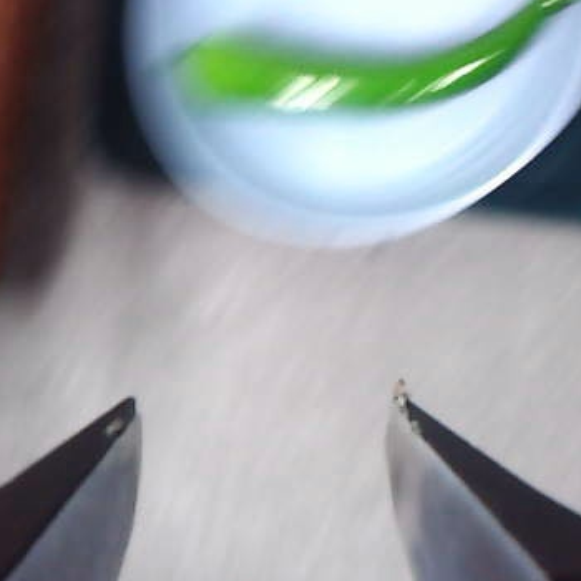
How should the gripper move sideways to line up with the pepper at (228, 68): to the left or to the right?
Left
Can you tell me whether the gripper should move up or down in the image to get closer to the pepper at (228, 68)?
Up
